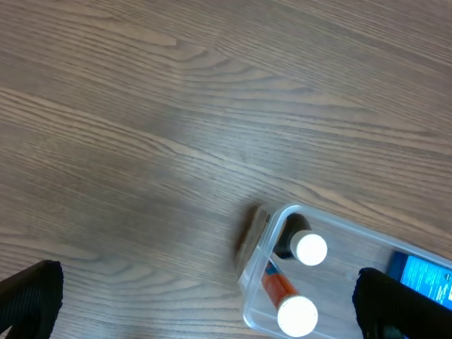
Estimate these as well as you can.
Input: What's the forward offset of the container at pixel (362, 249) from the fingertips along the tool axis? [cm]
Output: 25.0 cm from the fingertips.
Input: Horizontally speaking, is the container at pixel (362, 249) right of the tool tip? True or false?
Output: True.
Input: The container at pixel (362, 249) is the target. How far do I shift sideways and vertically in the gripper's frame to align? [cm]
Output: It's 20.7 cm to the right and 20.3 cm down in the gripper's frame.
